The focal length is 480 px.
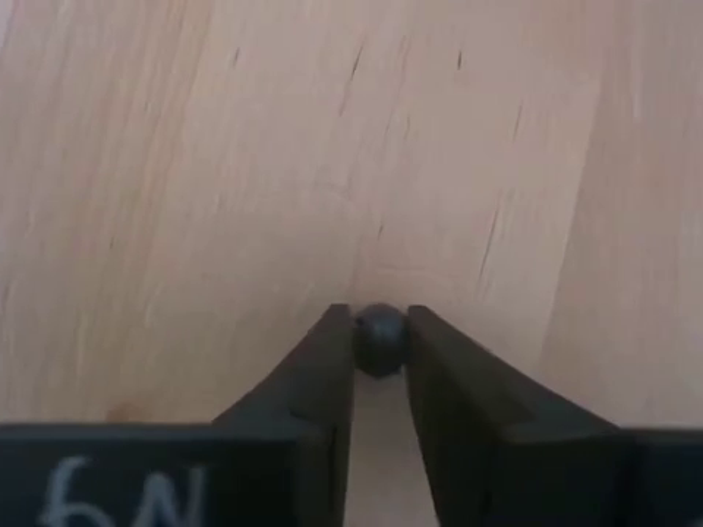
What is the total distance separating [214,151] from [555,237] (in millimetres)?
70

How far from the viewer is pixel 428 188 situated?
9.4cm

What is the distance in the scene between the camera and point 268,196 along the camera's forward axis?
0.092 meters

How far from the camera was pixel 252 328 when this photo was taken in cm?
9.2

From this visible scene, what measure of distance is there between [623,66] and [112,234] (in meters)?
0.107

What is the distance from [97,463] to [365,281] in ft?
0.211

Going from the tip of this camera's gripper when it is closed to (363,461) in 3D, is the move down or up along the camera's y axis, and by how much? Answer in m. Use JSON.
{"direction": "down", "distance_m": 0.023}

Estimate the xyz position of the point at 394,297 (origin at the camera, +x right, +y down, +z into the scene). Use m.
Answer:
(0.008, 0.007, 0.094)

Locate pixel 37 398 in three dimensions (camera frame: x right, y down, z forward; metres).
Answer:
(-0.061, 0.027, 0.089)

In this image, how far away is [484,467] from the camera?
6.4 cm

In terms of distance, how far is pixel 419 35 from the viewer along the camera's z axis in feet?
0.309

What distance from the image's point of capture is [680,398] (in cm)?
9.7

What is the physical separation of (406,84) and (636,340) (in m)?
0.069

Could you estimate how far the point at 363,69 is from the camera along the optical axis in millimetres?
94

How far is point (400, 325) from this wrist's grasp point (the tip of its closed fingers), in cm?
1.7

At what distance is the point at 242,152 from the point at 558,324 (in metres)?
0.071

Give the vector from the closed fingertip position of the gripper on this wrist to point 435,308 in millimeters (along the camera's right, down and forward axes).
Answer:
(11, -9, -14)

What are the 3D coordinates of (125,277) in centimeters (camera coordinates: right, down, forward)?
(-4.4, 0.3, 9.0)

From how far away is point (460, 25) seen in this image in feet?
0.311

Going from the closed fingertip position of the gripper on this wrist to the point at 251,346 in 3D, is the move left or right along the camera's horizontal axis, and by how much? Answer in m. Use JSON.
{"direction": "left", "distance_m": 0.025}

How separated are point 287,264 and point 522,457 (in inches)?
2.14

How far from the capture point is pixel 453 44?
0.095 m
